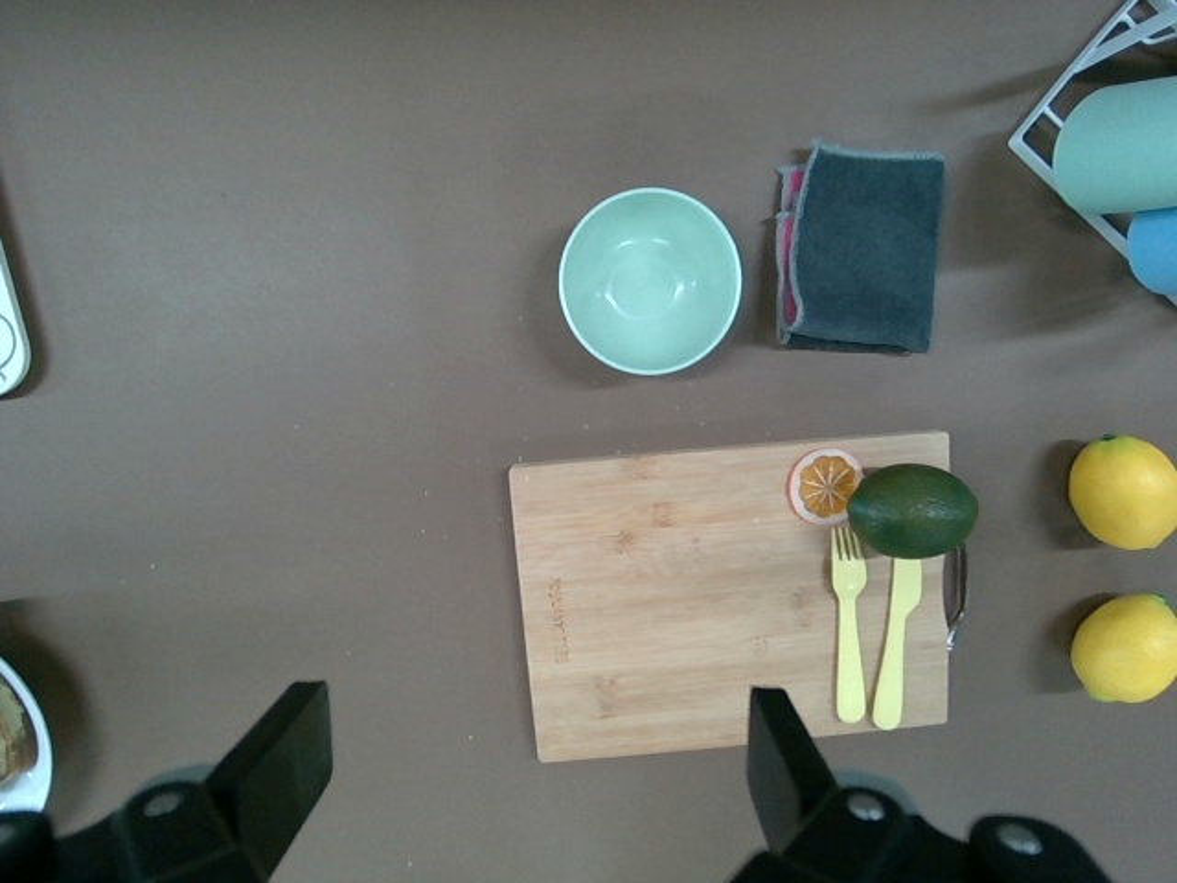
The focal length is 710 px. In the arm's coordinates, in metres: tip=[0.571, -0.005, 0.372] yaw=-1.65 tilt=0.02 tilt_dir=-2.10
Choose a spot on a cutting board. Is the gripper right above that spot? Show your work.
Cutting board: pixel (675, 593)
Going straight down, the gripper lands at: (563, 464)
Error right in the picture ~ 0.083 m
Error up in the picture ~ -0.100 m
Picture right, in the arm's axes = (cos(yaw), sin(yaw)) = (cos(-1.65), sin(-1.65)) = (-0.079, -0.997)
Picture up, in the arm's axes = (-sin(yaw), cos(yaw)) = (0.997, -0.079)
Move = error right * picture right + error up * picture up = 0.083 * (-0.079, -0.997) + (-0.100) * (0.997, -0.079) = (-0.106, -0.075) m
Goal = tip + move = (0.571, -0.005) + (-0.106, -0.075) = (0.465, -0.080) m
Length of the move = sqrt((-0.106)**2 + (-0.075)**2) = 0.130 m
Lined up (within 0.02 m)? 0.130 >= 0.02, so no
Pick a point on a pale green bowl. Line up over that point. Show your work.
Pale green bowl: pixel (651, 258)
Going straight down, the gripper lands at: (563, 464)
Error right in the picture ~ 0.064 m
Error up in the picture ~ 0.146 m
Picture right, in the arm's axes = (cos(yaw), sin(yaw)) = (cos(-1.65), sin(-1.65)) = (-0.079, -0.997)
Picture up, in the arm's axes = (-sin(yaw), cos(yaw)) = (0.997, -0.079)
Move = error right * picture right + error up * picture up = 0.064 * (-0.079, -0.997) + 0.146 * (0.997, -0.079) = (0.141, -0.075) m
Goal = tip + move = (0.571, -0.005) + (0.141, -0.075) = (0.712, -0.080) m
Length of the move = sqrt(0.141**2 + (-0.075)**2) = 0.160 m
Lined up to begin with (within 0.02 m)? 0.160 >= 0.02, so no
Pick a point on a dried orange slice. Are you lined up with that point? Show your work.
Dried orange slice: pixel (822, 479)
Going straight down, the gripper lands at: (563, 464)
Error right in the picture ~ 0.191 m
Error up in the picture ~ -0.012 m
Picture right, in the arm's axes = (cos(yaw), sin(yaw)) = (cos(-1.65), sin(-1.65)) = (-0.079, -0.997)
Picture up, in the arm's axes = (-sin(yaw), cos(yaw)) = (0.997, -0.079)
Move = error right * picture right + error up * picture up = 0.191 * (-0.079, -0.997) + (-0.012) * (0.997, -0.079) = (-0.027, -0.189) m
Goal = tip + move = (0.571, -0.005) + (-0.027, -0.189) = (0.544, -0.194) m
Length of the move = sqrt((-0.027)**2 + (-0.189)**2) = 0.191 m
Lined up (within 0.02 m)? 0.191 >= 0.02, so no
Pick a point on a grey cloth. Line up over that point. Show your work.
Grey cloth: pixel (859, 262)
Going straight down, the gripper lands at: (563, 464)
Error right in the picture ~ 0.210 m
Error up in the picture ~ 0.143 m
Picture right, in the arm's axes = (cos(yaw), sin(yaw)) = (cos(-1.65), sin(-1.65)) = (-0.079, -0.997)
Picture up, in the arm's axes = (-sin(yaw), cos(yaw)) = (0.997, -0.079)
Move = error right * picture right + error up * picture up = 0.210 * (-0.079, -0.997) + 0.143 * (0.997, -0.079) = (0.126, -0.221) m
Goal = tip + move = (0.571, -0.005) + (0.126, -0.221) = (0.697, -0.226) m
Length of the move = sqrt(0.126**2 + (-0.221)**2) = 0.254 m
Lined up to begin with (within 0.02 m)? 0.254 >= 0.02, so no
